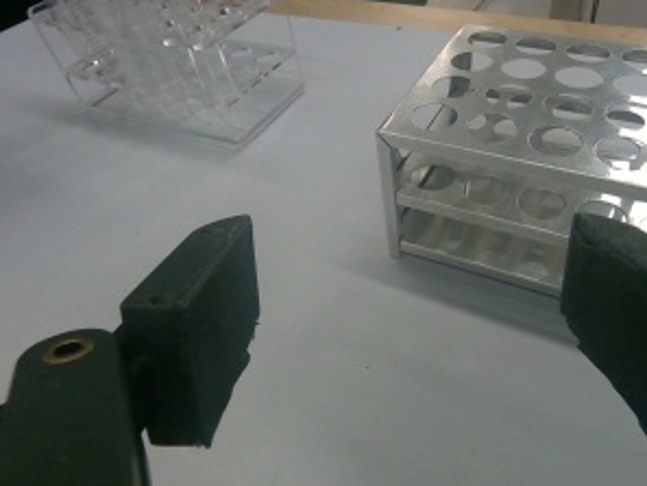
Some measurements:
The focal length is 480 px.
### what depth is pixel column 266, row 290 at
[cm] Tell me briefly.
Its depth is about 23.4 centimetres.

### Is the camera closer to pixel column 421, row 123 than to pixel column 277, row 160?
Yes.

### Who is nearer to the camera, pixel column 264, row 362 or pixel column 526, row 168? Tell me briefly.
Pixel column 526, row 168 is in front.

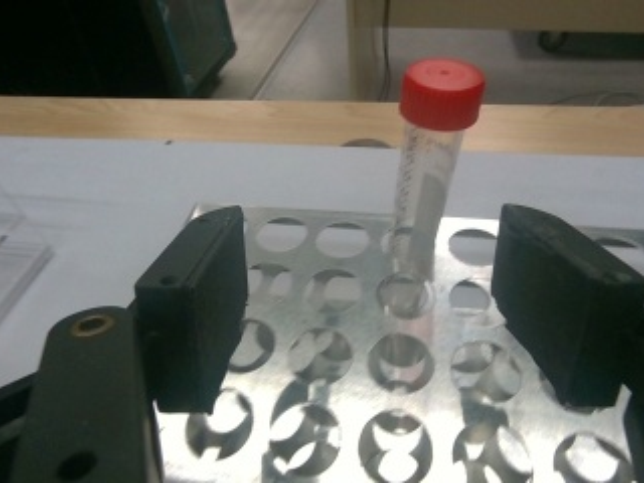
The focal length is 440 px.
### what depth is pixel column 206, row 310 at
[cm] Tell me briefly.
Its depth is about 7.7 centimetres.

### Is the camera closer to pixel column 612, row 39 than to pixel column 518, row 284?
No.

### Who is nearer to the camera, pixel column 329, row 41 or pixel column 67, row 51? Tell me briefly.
Pixel column 67, row 51 is in front.

